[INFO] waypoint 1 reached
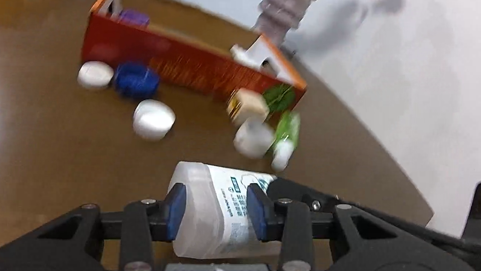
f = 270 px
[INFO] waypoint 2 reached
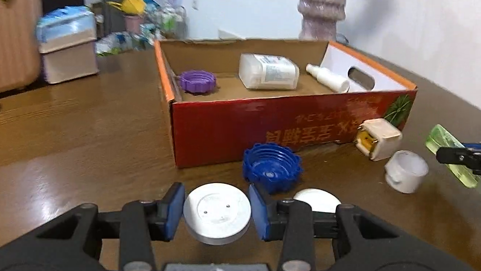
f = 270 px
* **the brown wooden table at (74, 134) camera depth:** 29.2 cm
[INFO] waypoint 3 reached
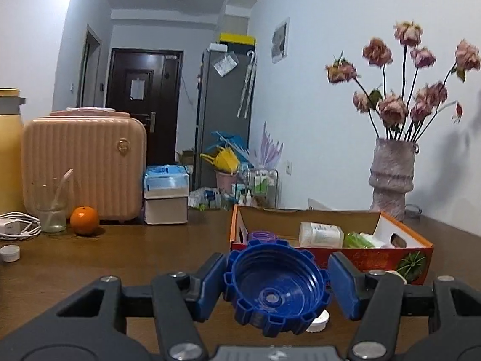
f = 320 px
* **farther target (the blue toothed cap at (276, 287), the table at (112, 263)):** the table
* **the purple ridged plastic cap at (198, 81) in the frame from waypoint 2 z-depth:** 38.8 cm
